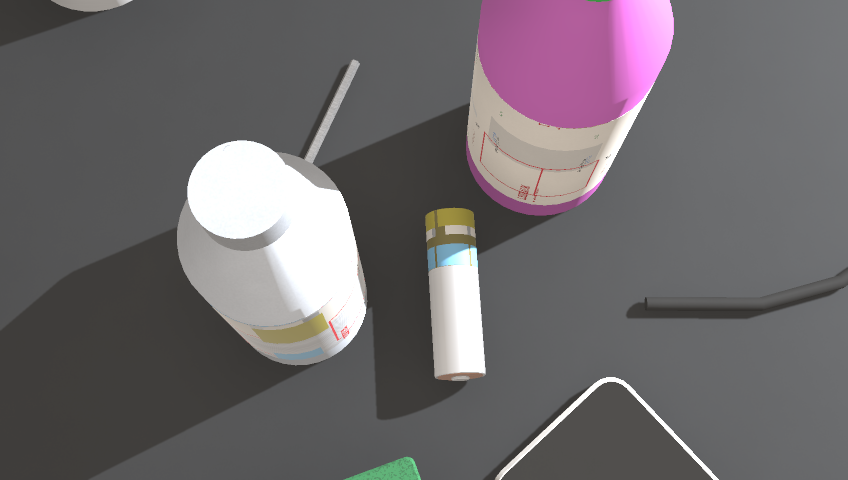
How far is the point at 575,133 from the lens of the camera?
33.7cm

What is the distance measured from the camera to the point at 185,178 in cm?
43.4

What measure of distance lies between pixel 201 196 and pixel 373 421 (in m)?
0.16

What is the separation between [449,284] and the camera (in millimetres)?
399

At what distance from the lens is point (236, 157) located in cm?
28.2

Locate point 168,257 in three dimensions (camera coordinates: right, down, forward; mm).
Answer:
(-112, 8, 423)

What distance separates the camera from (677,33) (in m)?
0.45

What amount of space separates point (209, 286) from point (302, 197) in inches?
1.68

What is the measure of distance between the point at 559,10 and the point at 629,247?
0.512ft

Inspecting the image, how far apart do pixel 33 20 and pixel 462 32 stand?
0.662 feet

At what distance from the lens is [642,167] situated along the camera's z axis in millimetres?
435

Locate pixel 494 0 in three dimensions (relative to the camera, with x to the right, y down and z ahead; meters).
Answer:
(0.023, -0.079, 0.321)

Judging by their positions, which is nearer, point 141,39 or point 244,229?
point 244,229

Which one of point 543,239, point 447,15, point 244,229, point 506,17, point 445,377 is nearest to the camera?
point 244,229

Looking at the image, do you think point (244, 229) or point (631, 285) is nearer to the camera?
point (244, 229)

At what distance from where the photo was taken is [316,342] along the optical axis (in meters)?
0.37

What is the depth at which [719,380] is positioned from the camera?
409 millimetres
